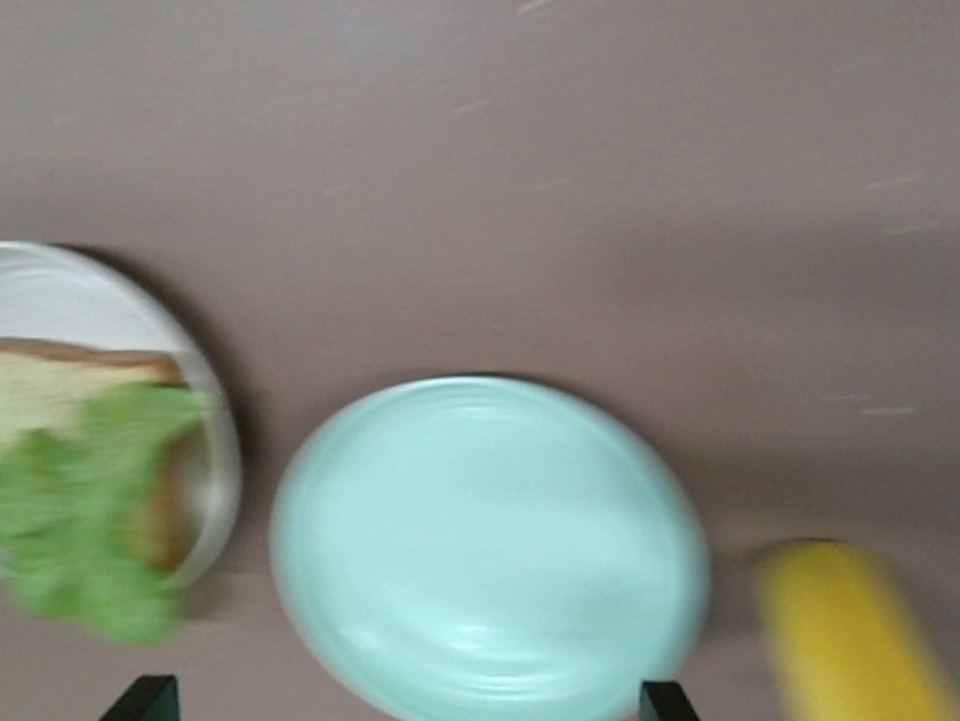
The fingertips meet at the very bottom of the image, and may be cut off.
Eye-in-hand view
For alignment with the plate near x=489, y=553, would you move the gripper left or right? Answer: The plate near x=489, y=553 is positioned to the gripper's right.
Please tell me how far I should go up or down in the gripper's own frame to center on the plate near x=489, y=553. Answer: In the end effector's frame, the vertical correction needed to align with the plate near x=489, y=553 is 3.7 cm down.
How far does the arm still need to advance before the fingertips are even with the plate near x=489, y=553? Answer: The fingertips would come level with the plate near x=489, y=553 after a forward move of 22.7 cm.
